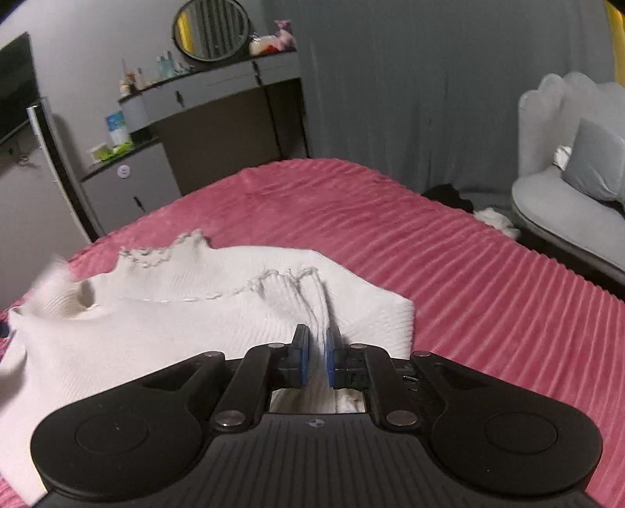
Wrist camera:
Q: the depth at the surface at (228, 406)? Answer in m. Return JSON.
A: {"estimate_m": 0.061}
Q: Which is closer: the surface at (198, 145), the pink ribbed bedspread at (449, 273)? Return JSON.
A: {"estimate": "pink ribbed bedspread at (449, 273)"}
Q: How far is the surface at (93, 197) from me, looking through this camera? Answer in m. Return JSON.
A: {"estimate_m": 0.921}
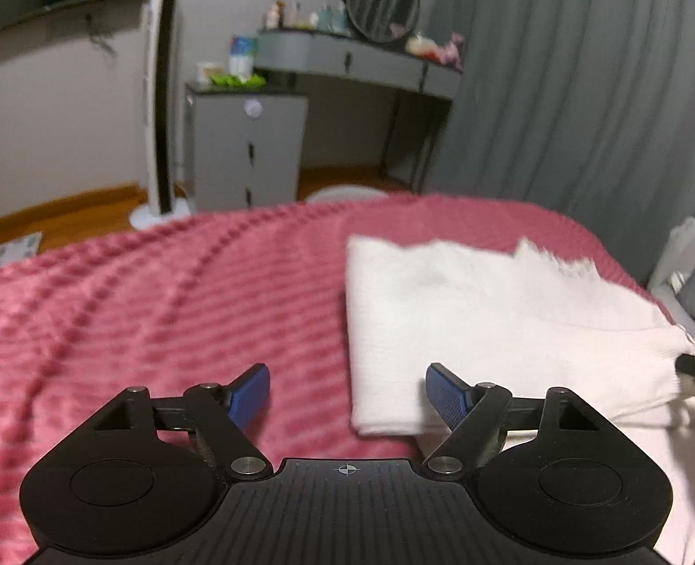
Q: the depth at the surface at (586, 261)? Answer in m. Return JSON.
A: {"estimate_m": 0.346}
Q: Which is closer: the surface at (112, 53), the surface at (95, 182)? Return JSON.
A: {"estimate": "surface at (112, 53)"}
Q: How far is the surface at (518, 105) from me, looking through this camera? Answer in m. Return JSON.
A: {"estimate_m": 1.068}
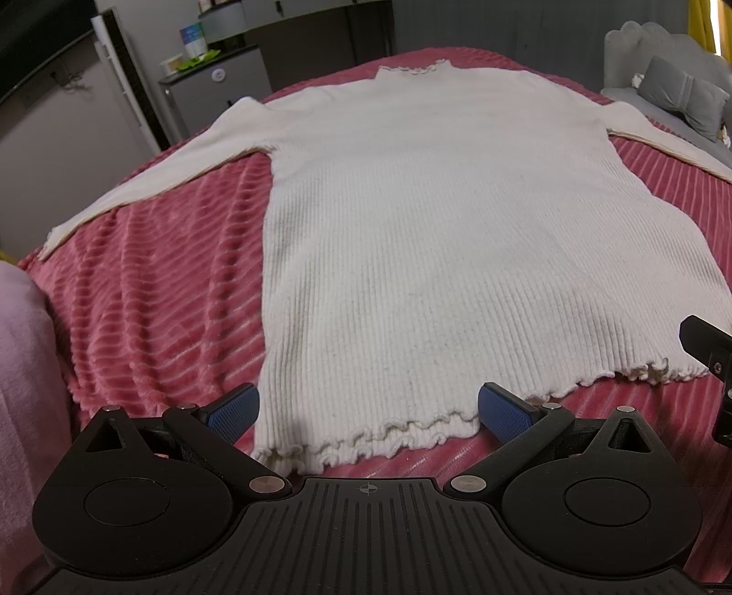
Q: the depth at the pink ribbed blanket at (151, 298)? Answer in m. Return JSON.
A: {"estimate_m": 0.263}
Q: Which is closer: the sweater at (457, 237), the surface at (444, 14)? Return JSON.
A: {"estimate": "sweater at (457, 237)"}
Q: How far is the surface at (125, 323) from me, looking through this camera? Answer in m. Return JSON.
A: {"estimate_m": 0.235}
